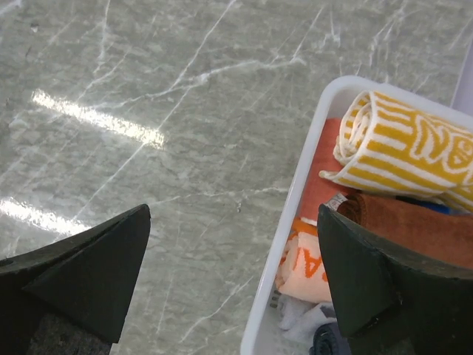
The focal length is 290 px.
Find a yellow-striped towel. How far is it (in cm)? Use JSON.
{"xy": [395, 149], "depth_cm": 27.6}
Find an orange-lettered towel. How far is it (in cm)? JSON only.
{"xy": [301, 277], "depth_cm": 32.4}
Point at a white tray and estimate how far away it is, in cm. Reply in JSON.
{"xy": [334, 101], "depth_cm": 32.9}
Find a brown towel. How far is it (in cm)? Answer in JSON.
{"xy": [442, 237], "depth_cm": 29.9}
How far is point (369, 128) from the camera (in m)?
0.274
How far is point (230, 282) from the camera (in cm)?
40.3
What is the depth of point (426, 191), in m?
0.302
